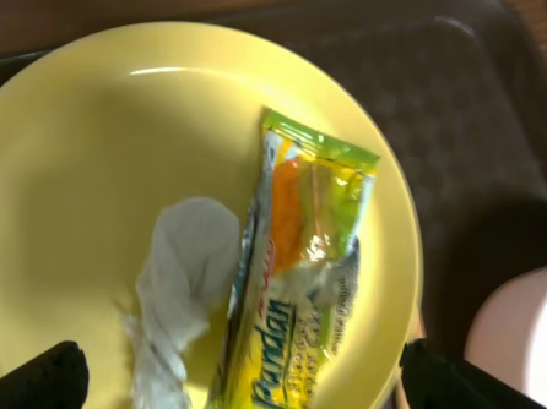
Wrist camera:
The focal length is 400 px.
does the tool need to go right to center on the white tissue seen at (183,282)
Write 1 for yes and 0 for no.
0
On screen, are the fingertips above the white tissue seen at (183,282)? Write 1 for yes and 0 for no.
0.
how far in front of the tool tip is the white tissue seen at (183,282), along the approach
45 mm.
